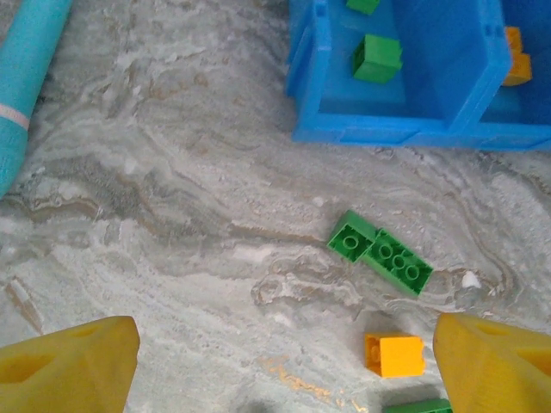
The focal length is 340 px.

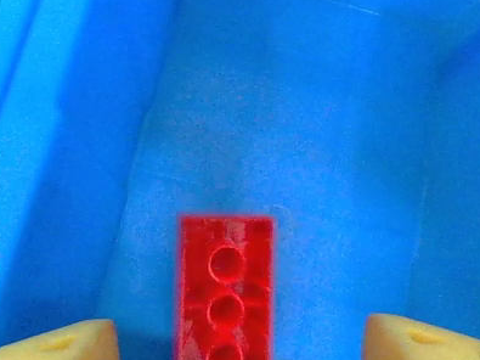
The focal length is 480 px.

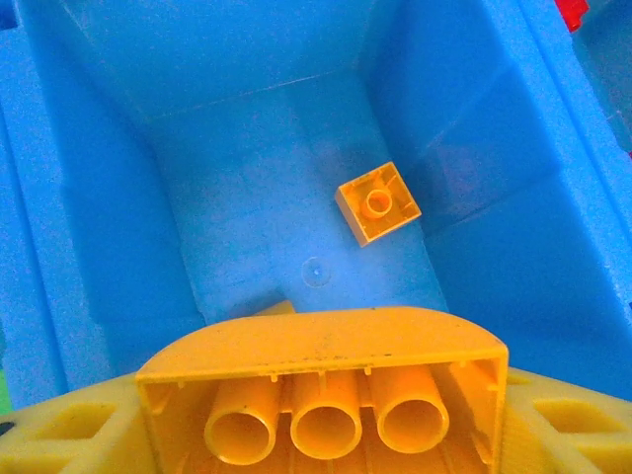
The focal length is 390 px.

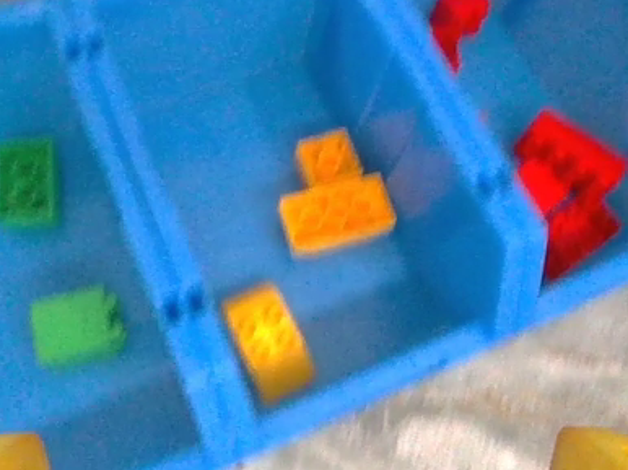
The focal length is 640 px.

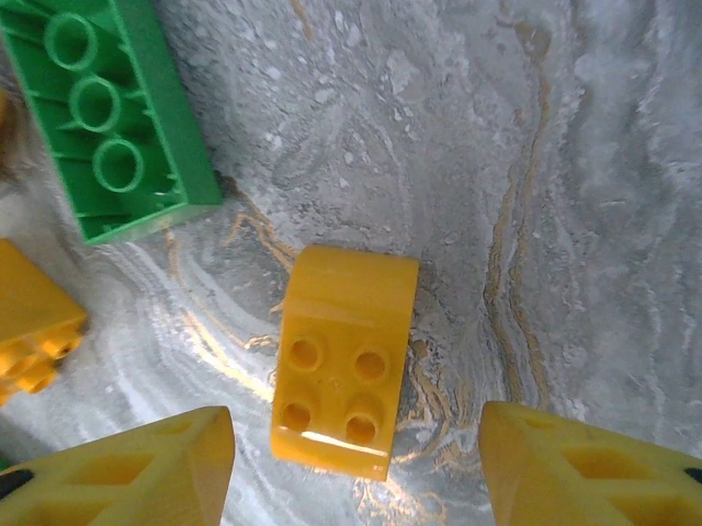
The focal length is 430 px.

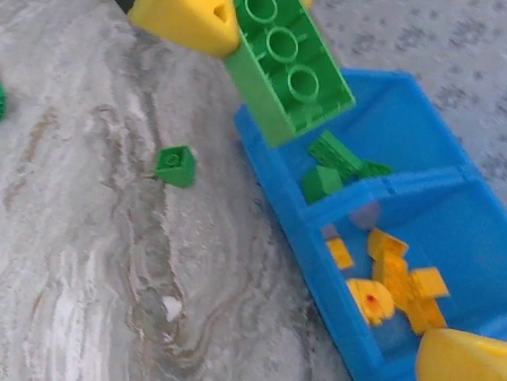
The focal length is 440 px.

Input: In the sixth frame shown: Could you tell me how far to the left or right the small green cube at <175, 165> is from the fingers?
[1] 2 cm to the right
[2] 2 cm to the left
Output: 2
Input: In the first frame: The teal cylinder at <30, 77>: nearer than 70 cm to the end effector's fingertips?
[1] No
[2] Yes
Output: 2
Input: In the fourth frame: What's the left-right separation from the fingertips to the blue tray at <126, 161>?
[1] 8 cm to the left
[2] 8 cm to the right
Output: 1
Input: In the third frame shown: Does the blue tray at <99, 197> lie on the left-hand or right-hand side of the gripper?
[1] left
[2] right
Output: 1
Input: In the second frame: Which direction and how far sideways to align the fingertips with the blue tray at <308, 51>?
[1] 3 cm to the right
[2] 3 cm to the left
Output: 1
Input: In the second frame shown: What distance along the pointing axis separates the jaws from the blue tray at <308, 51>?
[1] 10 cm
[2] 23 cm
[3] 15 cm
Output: 3
